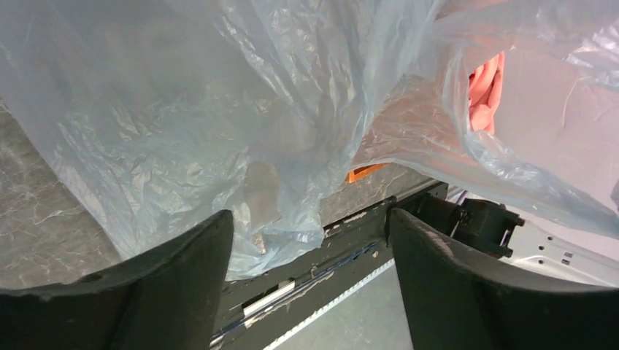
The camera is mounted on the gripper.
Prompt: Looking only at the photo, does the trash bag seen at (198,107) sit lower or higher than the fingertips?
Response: Higher.

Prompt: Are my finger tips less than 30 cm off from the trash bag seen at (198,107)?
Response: Yes.

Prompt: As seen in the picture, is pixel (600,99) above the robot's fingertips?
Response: Yes.

